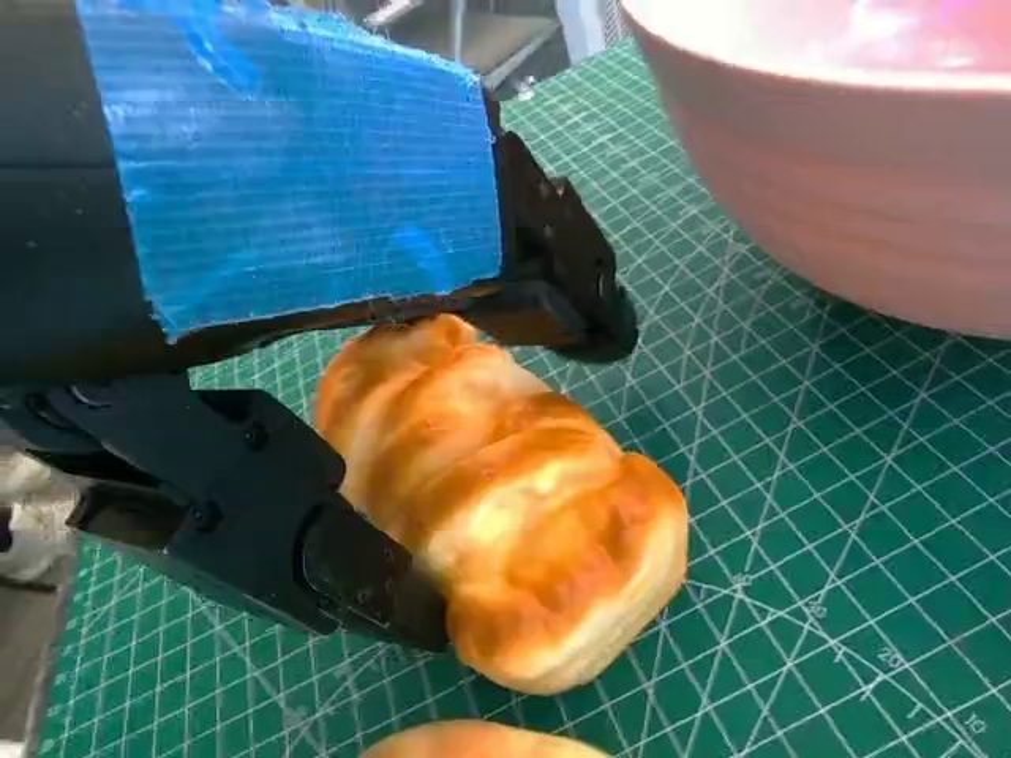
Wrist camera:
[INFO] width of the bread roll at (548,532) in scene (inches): 2.0
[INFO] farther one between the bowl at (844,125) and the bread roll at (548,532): bread roll
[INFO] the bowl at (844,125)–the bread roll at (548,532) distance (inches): 3.5
